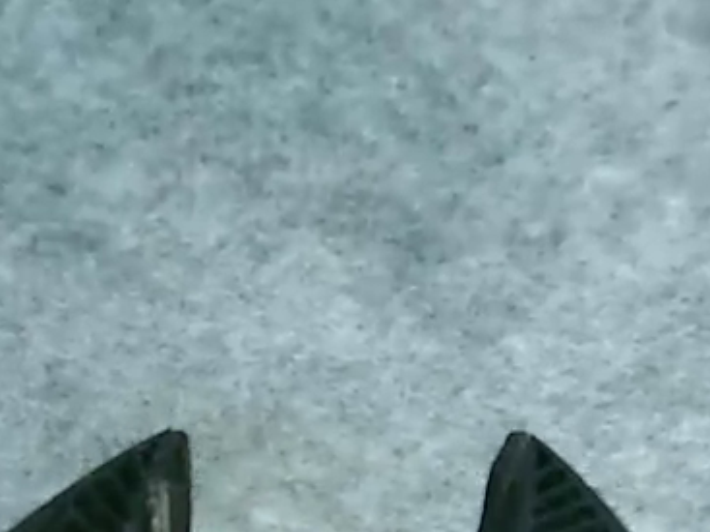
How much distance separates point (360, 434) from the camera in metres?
0.160

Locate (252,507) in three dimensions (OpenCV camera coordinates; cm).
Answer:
(-2.0, 4.7, 16.9)

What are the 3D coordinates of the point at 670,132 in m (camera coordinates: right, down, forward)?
(0.046, -0.019, 0.134)

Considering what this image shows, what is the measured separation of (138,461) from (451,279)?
0.192 ft

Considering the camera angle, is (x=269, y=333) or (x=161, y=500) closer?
(x=161, y=500)

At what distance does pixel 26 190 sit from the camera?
0.135 metres

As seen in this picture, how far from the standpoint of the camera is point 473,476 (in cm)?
16.6

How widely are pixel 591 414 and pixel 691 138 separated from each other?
5.2cm

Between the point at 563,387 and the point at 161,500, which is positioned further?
the point at 563,387

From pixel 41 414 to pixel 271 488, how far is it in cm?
4.5

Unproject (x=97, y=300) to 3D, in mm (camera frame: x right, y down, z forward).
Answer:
(-43, 6, 145)

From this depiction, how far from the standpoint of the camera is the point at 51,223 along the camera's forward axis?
0.137m

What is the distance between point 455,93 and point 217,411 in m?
0.070

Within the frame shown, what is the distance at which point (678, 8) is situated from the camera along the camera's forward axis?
0.126m

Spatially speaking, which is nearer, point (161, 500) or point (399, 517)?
point (161, 500)

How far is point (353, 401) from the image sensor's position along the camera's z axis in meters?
0.156

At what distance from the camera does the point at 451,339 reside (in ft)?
0.493

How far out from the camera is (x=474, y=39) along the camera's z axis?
0.126 meters

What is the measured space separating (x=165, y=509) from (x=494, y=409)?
0.066 m

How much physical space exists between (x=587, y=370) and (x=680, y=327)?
0.64 inches

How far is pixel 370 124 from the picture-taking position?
132mm
